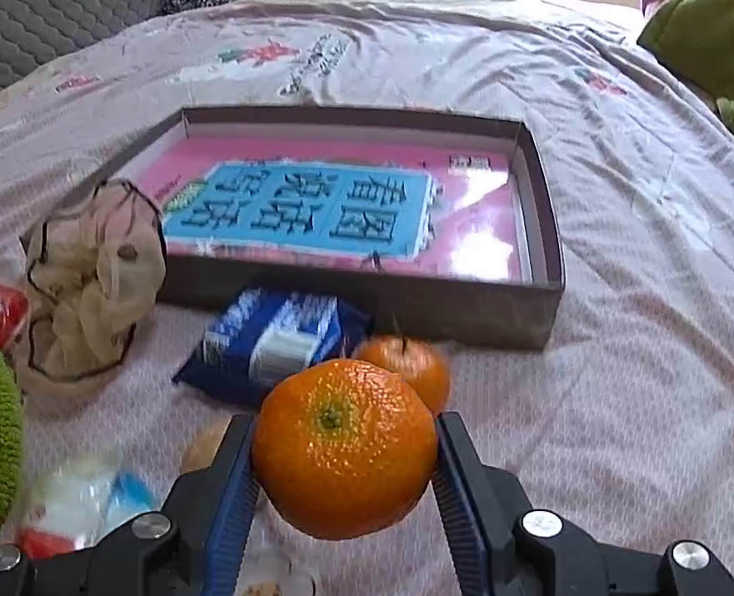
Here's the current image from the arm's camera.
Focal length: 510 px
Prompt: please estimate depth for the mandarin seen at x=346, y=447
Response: Close to 3.7 inches.

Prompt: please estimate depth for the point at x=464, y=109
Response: Close to 18.8 inches.

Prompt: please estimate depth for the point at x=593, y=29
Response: Close to 29.9 inches.

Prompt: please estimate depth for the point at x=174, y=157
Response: Close to 15.7 inches.

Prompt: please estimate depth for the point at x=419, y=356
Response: Close to 7.6 inches.

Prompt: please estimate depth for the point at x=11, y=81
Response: Close to 28.9 inches.

